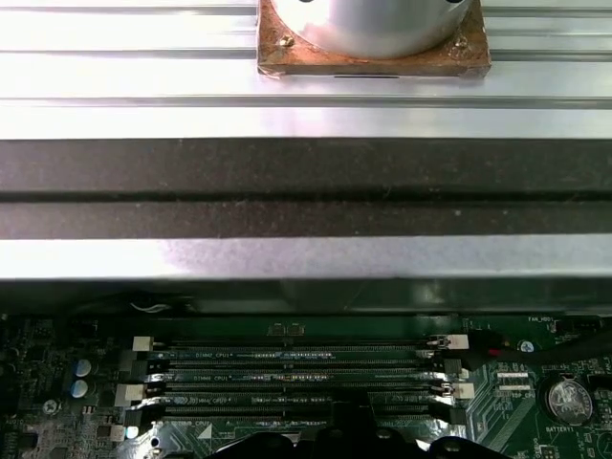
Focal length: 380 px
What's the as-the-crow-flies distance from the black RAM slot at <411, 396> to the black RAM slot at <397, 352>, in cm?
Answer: 2.1 cm
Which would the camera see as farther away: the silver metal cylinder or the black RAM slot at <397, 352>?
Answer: the silver metal cylinder
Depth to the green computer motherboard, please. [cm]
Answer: 16.1 cm
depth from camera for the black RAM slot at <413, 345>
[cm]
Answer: 18.3 cm
